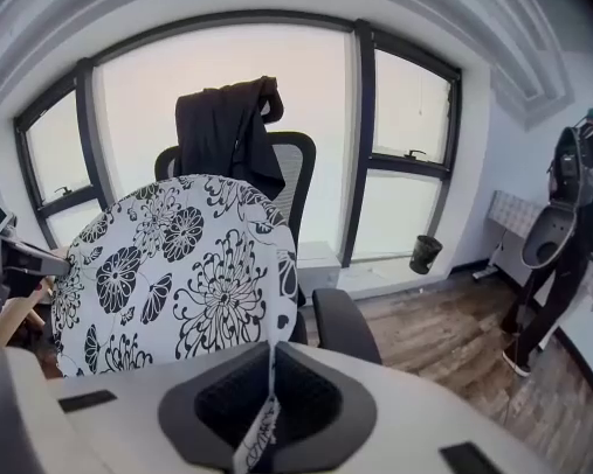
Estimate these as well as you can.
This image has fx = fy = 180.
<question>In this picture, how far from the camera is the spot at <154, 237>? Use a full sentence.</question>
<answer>The spot at <154, 237> is at a depth of 18.1 centimeters.</answer>
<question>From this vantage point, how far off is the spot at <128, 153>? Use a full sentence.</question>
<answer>The depth of the spot at <128, 153> is 78.7 centimeters.</answer>
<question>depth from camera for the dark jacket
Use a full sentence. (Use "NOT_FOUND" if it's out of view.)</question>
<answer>The camera is separated from the dark jacket by 46.5 centimeters.</answer>
